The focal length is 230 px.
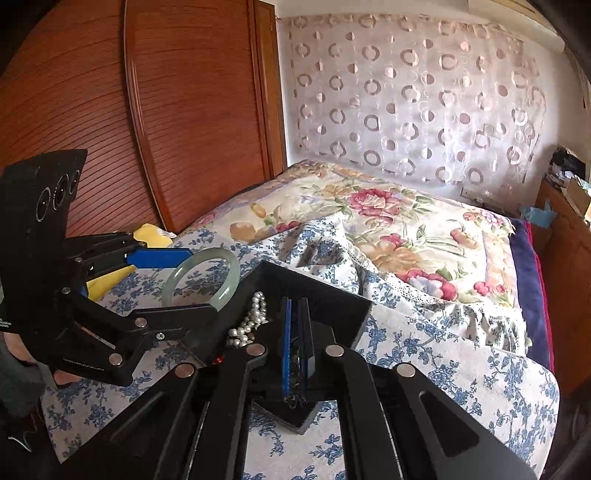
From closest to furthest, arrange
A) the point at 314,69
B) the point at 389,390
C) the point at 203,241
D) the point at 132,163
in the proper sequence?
the point at 389,390
the point at 203,241
the point at 132,163
the point at 314,69

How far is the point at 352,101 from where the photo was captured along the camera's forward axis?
1.590 meters

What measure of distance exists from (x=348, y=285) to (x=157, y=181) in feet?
2.639

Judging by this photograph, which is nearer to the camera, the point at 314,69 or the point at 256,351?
the point at 256,351

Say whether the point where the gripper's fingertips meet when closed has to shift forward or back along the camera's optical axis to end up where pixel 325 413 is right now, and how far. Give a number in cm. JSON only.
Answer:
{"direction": "forward", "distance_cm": 3.4}

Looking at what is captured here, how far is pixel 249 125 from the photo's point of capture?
1.086 meters

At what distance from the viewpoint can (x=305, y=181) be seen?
3.849 feet

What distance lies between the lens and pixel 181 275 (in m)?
0.186

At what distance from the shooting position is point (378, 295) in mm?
520

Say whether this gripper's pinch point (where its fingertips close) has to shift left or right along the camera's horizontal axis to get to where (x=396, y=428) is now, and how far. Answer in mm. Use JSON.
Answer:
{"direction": "right", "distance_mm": 31}

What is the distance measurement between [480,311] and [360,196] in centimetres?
77.5

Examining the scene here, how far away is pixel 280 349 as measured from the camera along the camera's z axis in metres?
0.082

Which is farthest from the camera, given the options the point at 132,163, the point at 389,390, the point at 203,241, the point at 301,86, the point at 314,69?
the point at 301,86

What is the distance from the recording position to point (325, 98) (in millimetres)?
1693

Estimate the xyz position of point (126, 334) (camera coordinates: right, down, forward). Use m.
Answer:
(-0.085, 0.043, 0.087)

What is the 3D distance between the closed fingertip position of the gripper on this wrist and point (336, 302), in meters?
0.090

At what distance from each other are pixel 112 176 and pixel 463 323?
1.207 m

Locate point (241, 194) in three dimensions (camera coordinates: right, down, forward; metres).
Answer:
(-0.252, -0.264, 1.051)

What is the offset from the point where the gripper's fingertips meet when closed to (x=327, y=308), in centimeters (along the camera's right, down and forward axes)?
(3.1, 2.1, 8.8)

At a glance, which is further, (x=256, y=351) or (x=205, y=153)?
(x=205, y=153)

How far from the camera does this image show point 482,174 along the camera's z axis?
1283 millimetres

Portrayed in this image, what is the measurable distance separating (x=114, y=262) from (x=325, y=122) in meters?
2.114

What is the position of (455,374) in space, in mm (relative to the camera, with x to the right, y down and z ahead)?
(167, 130, 164)

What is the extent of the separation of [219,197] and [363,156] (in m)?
1.370

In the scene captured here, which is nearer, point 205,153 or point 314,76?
point 205,153

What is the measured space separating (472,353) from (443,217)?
911 millimetres

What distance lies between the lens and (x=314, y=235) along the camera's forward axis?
76.2 cm
